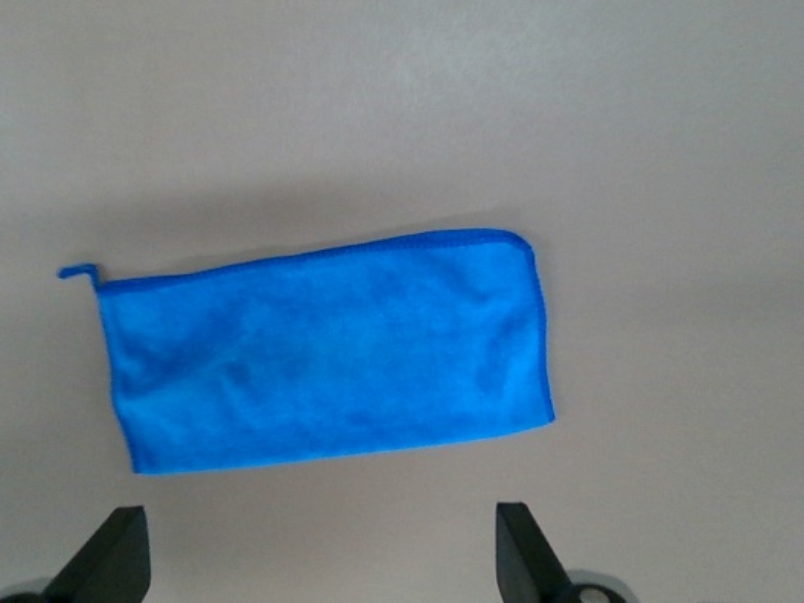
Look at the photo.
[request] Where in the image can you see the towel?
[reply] (329, 358)
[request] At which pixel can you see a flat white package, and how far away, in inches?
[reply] This image doesn't seem to have a flat white package in it.
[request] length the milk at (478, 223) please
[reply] I don't see the milk anywhere in the frame.
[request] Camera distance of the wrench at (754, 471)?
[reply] No wrench in view, so I can't say.
